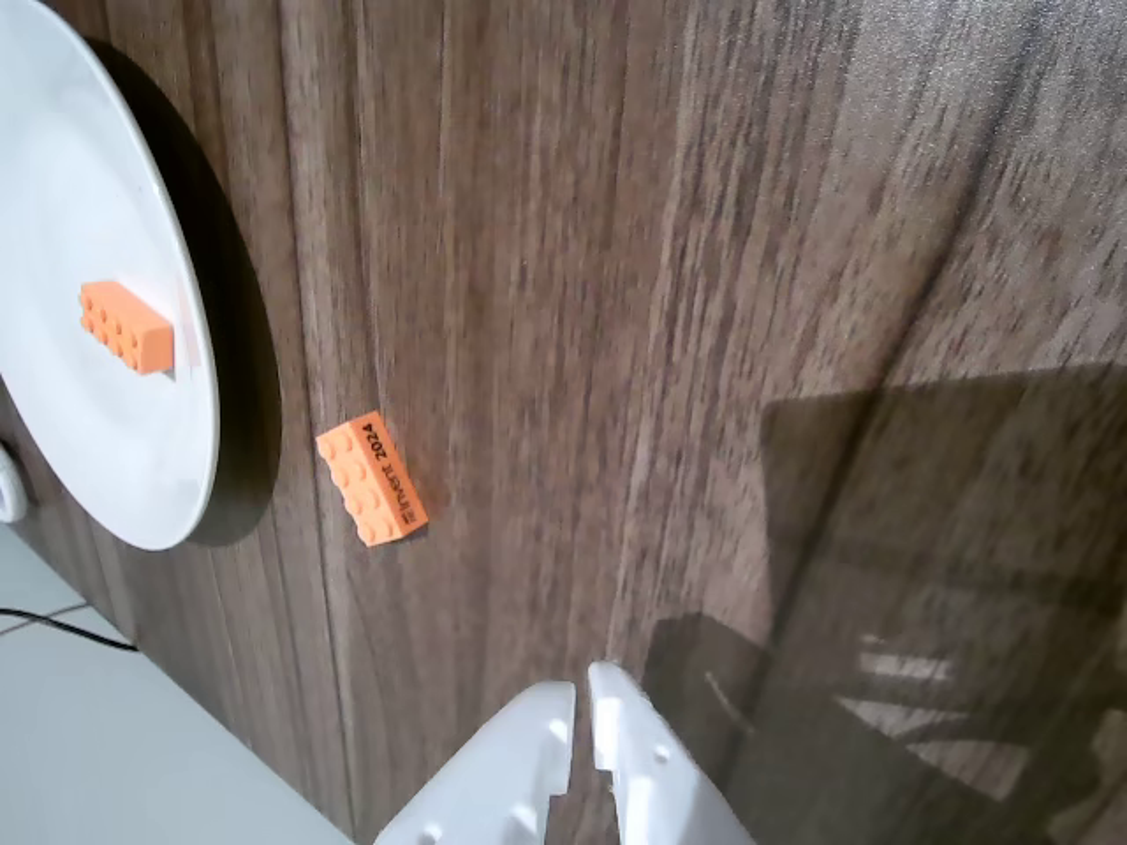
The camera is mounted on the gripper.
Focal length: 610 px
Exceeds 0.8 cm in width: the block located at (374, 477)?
yes
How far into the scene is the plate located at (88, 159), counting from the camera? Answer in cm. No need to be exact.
21 cm
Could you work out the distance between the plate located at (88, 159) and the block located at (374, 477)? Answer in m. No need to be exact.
0.16 m
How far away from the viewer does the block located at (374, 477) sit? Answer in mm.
163 mm
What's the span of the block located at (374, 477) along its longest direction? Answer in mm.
35 mm
